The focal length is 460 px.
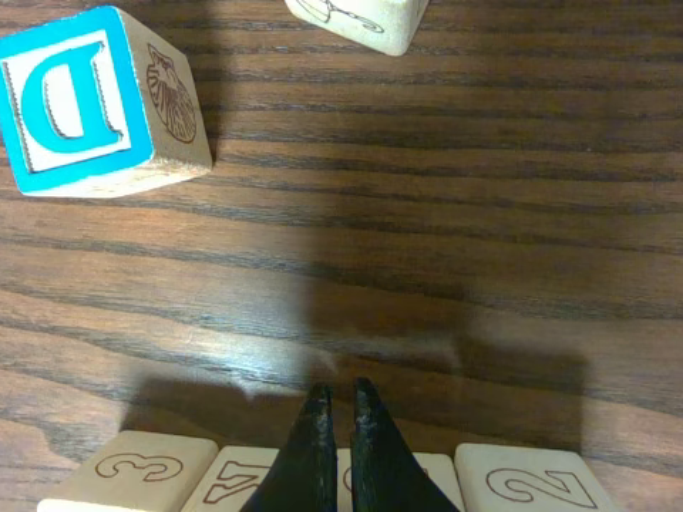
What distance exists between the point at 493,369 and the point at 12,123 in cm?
11.7

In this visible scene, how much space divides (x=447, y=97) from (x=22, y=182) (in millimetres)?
92

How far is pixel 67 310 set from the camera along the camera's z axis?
12.3cm

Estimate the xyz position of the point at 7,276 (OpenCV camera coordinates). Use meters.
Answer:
(-0.092, 0.006, 0.123)

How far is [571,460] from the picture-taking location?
0.357 ft

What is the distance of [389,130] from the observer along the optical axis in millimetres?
110

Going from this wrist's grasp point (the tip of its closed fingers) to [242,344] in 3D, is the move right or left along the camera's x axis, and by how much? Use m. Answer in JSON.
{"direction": "left", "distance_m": 0.023}

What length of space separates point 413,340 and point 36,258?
103mm

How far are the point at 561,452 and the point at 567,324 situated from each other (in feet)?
0.103

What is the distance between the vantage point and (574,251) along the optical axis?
0.108 m

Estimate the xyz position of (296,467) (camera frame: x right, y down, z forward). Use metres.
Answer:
(-0.006, 0.029, 0.064)

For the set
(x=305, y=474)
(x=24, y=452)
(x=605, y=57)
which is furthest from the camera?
(x=24, y=452)

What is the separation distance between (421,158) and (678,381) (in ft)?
0.260

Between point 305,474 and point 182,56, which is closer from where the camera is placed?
point 305,474

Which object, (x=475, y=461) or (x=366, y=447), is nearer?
(x=366, y=447)

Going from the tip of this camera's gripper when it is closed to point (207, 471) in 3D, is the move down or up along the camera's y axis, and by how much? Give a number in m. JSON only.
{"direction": "down", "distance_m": 0.018}

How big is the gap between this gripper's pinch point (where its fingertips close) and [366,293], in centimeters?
3.3

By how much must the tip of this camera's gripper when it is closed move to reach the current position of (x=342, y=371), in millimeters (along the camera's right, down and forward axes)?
(3, -5, 22)

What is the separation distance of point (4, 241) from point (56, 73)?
0.200 ft

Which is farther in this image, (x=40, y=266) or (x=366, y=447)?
(x=40, y=266)

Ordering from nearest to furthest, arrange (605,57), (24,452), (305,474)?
(305,474)
(605,57)
(24,452)

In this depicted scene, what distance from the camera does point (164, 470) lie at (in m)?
0.107

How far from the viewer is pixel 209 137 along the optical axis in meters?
0.114

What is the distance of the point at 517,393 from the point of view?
113 mm

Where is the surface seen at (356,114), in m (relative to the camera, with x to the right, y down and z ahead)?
(0.003, -0.034, 0.110)

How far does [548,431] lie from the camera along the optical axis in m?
0.113

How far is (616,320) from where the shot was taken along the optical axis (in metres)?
0.109
